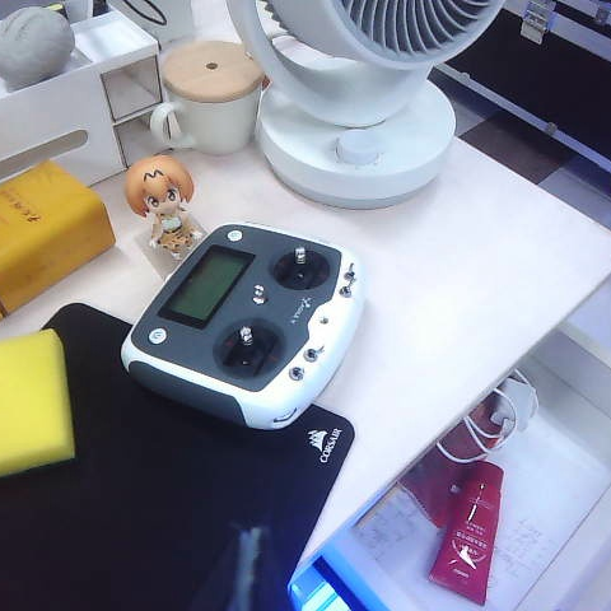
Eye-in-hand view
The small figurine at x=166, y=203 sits 42 centimeters from the gripper's fingertips.
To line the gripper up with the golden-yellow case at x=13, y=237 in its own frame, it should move 23 centimeters left and 10 centimeters down.
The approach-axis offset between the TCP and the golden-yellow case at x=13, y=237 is 37 centimeters.
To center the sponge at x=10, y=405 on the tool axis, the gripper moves 20 centimeters left and 18 centimeters down.
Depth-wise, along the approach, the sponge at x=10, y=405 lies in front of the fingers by 26 centimeters.
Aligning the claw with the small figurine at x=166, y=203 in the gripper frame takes 11 centimeters left and 8 centimeters down.
